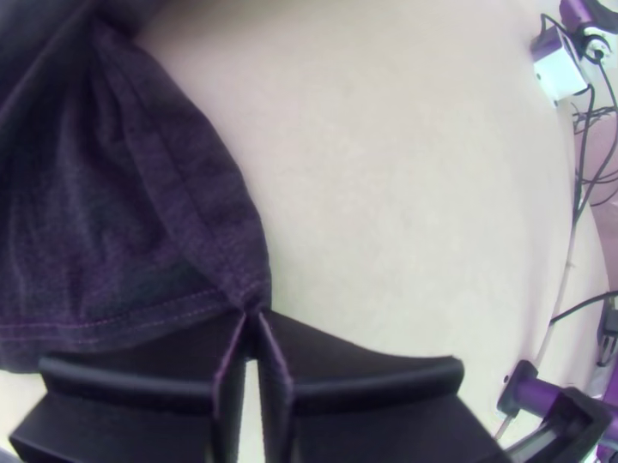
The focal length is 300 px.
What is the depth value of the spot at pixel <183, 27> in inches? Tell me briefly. Estimated at 4.6 inches.
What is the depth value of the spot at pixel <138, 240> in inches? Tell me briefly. Estimated at 4.1 inches.
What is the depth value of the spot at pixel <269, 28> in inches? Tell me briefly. Estimated at 5.2 inches.
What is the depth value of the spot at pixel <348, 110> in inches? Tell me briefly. Estimated at 5.5 inches.
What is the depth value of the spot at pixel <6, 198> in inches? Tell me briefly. Estimated at 3.3 inches.
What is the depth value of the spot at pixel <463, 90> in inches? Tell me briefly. Estimated at 6.7 inches.
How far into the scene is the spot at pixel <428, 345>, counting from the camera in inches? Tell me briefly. Its depth is about 5.9 inches.
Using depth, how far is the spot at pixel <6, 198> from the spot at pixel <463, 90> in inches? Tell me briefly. Close to 11.0 inches.
